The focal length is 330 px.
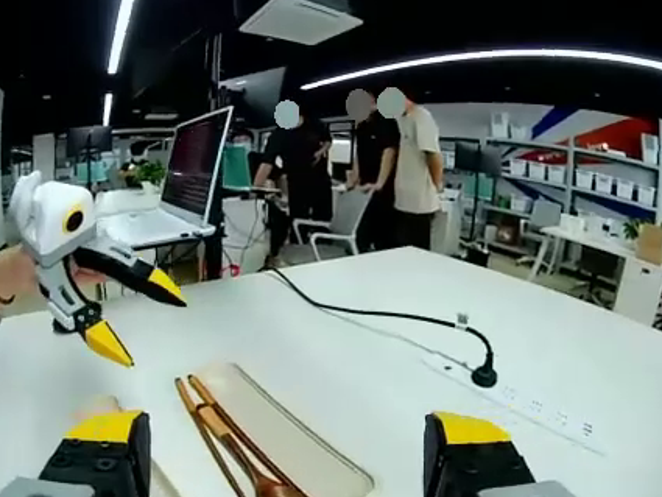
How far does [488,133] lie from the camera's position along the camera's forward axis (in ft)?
15.04

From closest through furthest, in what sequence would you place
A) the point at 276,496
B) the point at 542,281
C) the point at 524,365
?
1. the point at 276,496
2. the point at 524,365
3. the point at 542,281

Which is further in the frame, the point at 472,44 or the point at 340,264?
the point at 472,44

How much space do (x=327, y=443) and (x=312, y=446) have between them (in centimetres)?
1.6

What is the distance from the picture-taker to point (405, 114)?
1.85 m

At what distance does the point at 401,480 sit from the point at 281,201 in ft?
8.18

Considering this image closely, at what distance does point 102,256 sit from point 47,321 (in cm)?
30.3

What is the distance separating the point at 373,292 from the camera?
0.68 m

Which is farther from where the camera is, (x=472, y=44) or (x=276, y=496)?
(x=472, y=44)

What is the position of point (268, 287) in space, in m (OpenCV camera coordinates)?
(-0.129, 0.080, 0.668)

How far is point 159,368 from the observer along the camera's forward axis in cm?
35.1

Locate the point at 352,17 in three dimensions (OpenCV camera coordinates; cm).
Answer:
(28.9, -223.8, 261.9)

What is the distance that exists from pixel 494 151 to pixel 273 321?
3710 mm

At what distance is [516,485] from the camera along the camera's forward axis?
57mm

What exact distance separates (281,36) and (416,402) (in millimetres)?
3759

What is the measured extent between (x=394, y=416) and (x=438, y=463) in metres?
0.26

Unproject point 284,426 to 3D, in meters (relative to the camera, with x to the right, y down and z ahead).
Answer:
(-0.043, 0.176, 0.290)

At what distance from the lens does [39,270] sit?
0.22 m

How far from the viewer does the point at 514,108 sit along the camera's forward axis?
13.875 ft

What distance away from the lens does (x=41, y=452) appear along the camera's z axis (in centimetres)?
16.9

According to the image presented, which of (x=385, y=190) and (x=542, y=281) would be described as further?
(x=542, y=281)

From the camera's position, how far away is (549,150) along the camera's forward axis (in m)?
3.90

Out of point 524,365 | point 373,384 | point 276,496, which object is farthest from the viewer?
point 524,365
